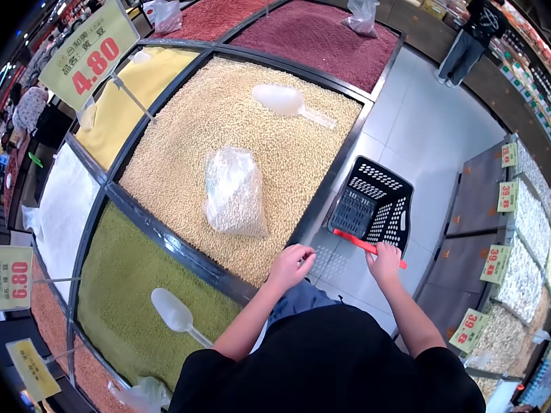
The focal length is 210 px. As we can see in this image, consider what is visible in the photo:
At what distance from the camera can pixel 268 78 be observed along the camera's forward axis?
72.3 cm

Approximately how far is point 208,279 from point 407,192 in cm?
101.8

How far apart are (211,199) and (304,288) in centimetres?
43.3

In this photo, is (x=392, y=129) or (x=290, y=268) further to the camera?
(x=392, y=129)

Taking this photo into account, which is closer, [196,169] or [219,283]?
[219,283]

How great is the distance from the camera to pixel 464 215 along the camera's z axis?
1.060m

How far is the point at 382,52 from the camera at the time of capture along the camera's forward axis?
2.448ft

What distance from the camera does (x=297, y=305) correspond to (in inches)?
23.45

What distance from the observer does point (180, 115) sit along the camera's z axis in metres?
0.692

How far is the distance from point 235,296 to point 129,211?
1.593 feet

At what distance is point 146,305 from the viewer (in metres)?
0.567

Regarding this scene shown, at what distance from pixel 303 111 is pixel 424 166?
4.383 ft

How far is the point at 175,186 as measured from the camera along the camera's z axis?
0.684 meters

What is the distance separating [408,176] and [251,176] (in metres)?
1.403

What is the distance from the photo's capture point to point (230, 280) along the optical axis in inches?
23.08

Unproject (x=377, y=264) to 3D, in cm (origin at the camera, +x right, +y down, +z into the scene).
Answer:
(30.0, 17.1, 55.8)

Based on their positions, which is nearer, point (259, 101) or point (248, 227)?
point (248, 227)

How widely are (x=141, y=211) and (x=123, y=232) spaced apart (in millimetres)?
127

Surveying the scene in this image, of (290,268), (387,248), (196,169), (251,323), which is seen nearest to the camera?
(251,323)

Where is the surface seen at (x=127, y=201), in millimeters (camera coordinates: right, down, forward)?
(-548, -24, 644)

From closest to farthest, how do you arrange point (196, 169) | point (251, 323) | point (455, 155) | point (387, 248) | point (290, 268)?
point (251, 323)
point (290, 268)
point (387, 248)
point (196, 169)
point (455, 155)

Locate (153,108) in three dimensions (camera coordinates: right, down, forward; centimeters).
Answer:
(-51.9, -41.4, 71.6)

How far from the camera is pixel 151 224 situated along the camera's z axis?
630mm
